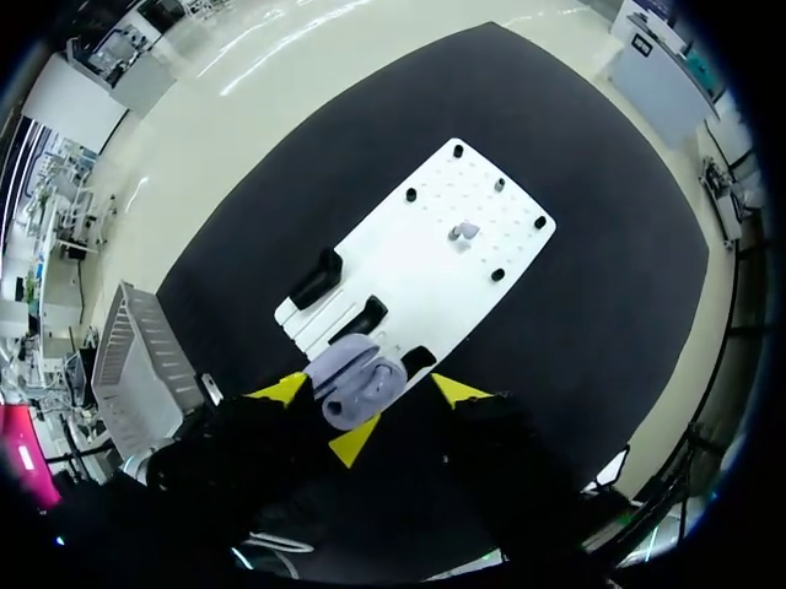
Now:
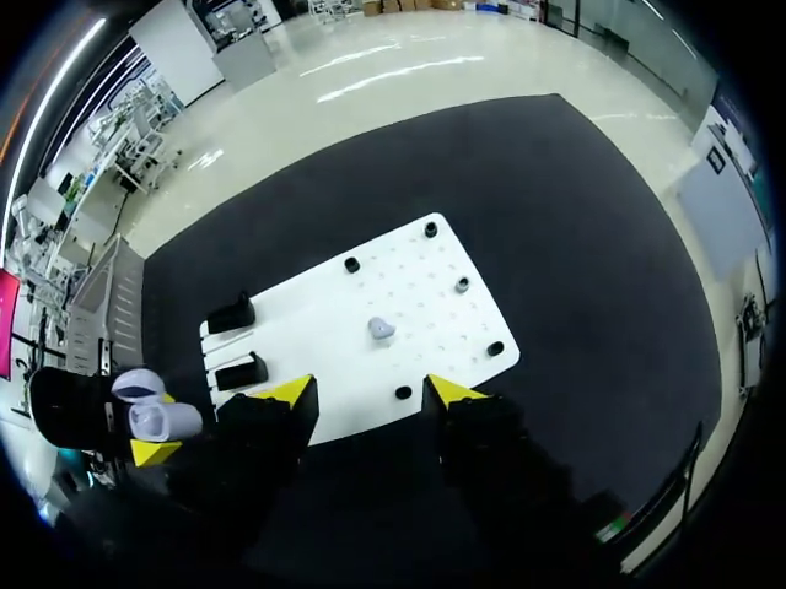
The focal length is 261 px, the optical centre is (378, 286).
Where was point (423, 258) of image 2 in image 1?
[462, 174]
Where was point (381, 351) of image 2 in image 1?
[467, 252]
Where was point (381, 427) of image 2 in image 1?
[491, 312]
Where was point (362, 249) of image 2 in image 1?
[411, 180]
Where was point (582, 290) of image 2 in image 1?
[574, 170]
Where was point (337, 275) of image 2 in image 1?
[399, 207]
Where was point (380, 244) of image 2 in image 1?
[424, 173]
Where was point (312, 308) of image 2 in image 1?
[393, 241]
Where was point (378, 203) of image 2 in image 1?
[401, 141]
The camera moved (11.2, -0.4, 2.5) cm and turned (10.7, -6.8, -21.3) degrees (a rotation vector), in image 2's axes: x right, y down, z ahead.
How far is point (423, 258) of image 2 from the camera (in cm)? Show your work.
In image 1: (462, 174)
Lens distortion: too large to triangulate
Estimated depth ≈ 23.2 cm
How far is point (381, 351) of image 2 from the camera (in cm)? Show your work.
In image 1: (467, 252)
Lens distortion: small
Without the rotation = (467, 252) rotated by (-10.7, 6.8, 21.3) degrees = (501, 342)
Shift in x = 501 - 381 = 120 px
Pixels from centre = 501 - 378 = 123 px
Depth = (focal length × move right - pixels from centre × move ahead) / shift = (261 × 11.2 - 123 × 2.5) / 120 = (2923.2 - 307.5) / 120 = 2615.7 / 120 = 21.8 cm
